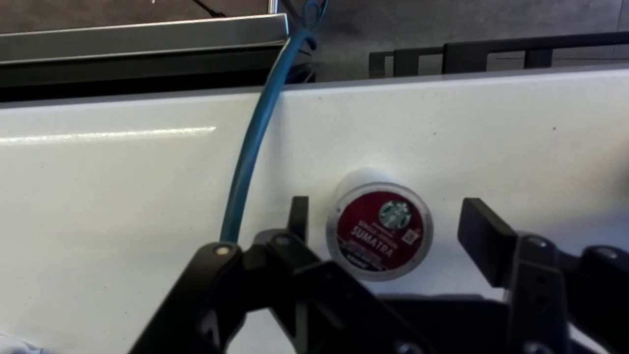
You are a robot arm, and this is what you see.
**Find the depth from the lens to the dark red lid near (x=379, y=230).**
About 16.4 cm

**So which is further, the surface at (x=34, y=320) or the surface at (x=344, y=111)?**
The surface at (x=34, y=320)

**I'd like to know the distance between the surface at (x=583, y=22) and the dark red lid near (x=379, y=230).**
About 112.7 cm

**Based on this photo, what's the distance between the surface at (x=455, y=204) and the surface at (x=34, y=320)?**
About 27.3 cm

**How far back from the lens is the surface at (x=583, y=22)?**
About 95.4 cm

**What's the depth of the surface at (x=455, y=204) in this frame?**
About 20.2 cm

